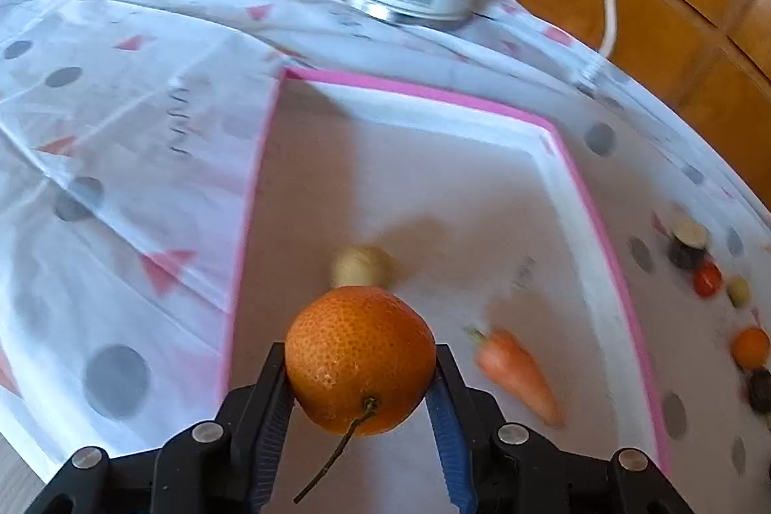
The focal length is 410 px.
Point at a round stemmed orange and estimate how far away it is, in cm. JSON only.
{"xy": [361, 358], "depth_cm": 9.4}
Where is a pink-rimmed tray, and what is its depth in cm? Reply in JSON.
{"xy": [562, 219], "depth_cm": 24.0}
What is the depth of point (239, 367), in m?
0.151
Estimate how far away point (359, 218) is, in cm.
20.7
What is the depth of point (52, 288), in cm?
15.1
